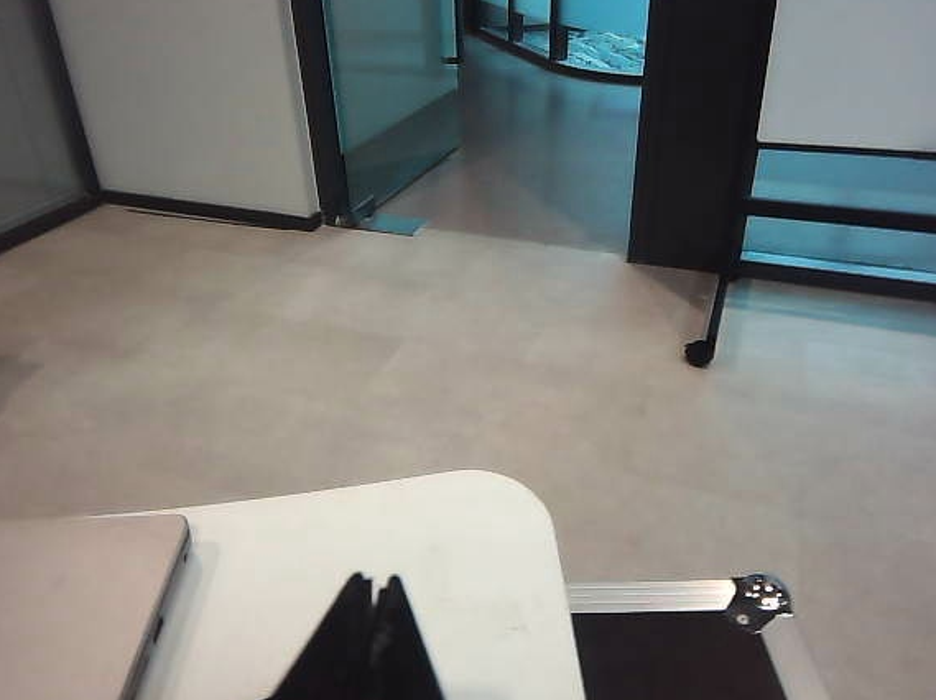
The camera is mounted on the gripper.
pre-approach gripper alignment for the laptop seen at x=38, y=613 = Left: 18.9 cm, down: 22.4 cm.
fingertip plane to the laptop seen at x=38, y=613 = 16.3 cm.
